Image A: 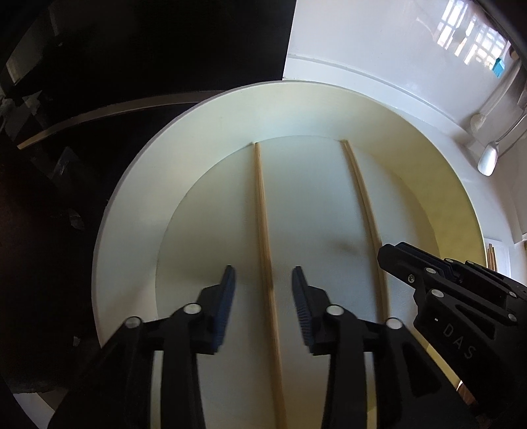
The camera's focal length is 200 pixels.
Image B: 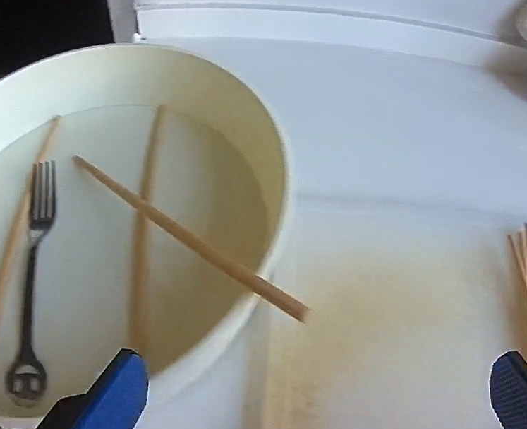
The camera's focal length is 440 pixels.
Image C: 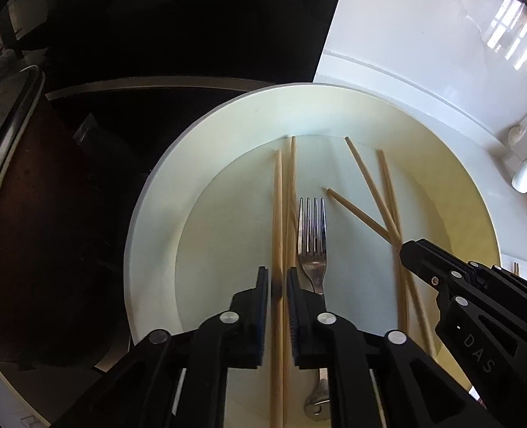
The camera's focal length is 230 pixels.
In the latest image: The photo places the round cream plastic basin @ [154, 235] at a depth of 0.122 m.
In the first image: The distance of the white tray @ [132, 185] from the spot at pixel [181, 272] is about 0.059 m.
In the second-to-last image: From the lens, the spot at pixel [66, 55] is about 0.309 m away.
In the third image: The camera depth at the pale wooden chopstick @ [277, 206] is 0.170 m.
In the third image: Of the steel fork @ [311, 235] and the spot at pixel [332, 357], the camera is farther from the steel fork @ [311, 235].
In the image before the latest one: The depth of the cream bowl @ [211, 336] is 0.177 m.
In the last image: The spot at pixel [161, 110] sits 0.235 m from the camera.
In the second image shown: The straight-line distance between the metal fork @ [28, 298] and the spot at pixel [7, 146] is 0.155 m.
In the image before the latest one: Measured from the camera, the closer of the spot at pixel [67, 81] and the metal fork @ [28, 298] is the metal fork @ [28, 298].
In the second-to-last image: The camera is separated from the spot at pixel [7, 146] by 0.322 m.
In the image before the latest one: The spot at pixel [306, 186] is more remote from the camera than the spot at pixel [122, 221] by 0.048 m.
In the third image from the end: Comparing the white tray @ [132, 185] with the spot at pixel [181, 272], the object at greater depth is the spot at pixel [181, 272].
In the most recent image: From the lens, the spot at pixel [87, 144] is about 0.157 m away.
